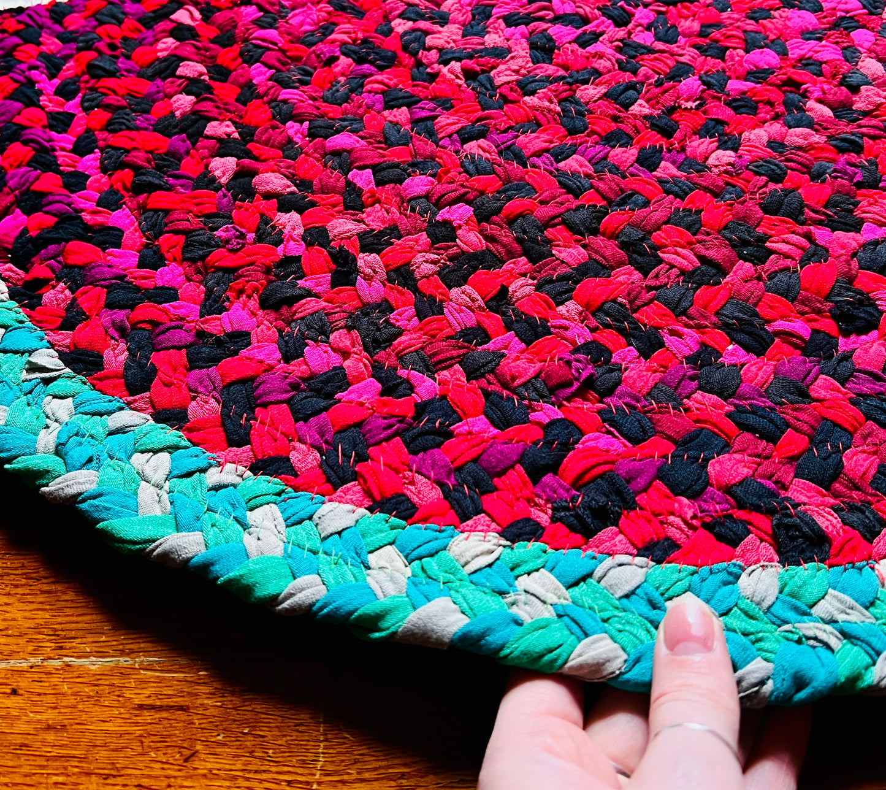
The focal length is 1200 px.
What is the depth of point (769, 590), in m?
0.312
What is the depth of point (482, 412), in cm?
34.1
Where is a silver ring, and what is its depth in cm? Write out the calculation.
Location: (701, 730)
Edge pixels: (662, 727), (737, 751)
Apparent span = √((737 − 662)² + (751 − 727)²) = 79 px
Physical span ≈ 1.9 cm
Distance from the camera = focal length × physical span / apparent span = 1200 × 1.9 / 79 = 28.9 cm
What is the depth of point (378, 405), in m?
0.341
